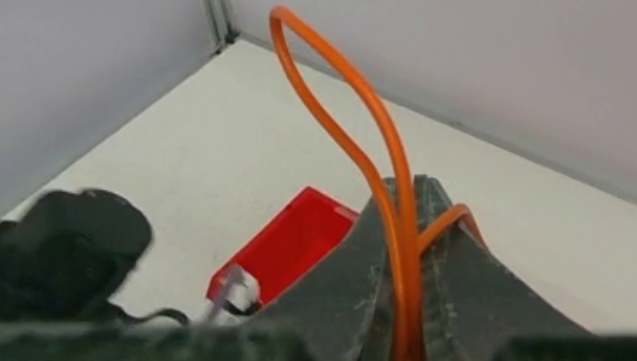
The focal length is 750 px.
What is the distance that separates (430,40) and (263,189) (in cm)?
27.1

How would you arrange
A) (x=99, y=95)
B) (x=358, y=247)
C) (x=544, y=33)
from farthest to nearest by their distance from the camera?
(x=99, y=95), (x=544, y=33), (x=358, y=247)

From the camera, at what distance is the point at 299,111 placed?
3.295 ft

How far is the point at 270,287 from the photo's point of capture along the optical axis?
80.3 cm

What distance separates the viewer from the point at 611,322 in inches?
28.86

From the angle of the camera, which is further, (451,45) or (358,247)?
(451,45)

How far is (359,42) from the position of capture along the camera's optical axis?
3.230 feet

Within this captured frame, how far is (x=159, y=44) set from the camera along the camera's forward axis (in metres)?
1.092

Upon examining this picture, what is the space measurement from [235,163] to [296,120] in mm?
101

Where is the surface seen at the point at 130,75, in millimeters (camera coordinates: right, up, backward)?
(-260, 150, -1078)

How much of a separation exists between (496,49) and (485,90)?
0.228 ft

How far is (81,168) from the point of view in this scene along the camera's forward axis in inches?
38.75

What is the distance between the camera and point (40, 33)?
3.094ft

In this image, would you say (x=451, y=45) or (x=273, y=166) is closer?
(x=451, y=45)

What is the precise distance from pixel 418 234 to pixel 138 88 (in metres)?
1.029

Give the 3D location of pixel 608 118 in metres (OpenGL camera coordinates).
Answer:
(0.323, 0.068, -0.794)

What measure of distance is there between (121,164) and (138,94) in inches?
5.93

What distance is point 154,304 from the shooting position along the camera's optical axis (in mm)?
828

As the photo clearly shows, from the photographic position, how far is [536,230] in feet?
2.695

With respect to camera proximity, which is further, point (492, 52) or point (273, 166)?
point (273, 166)

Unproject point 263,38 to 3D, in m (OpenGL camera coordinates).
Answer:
(-0.080, 0.212, -1.116)

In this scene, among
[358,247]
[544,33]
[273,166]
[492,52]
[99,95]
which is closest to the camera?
[358,247]

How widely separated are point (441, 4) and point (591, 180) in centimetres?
27.8
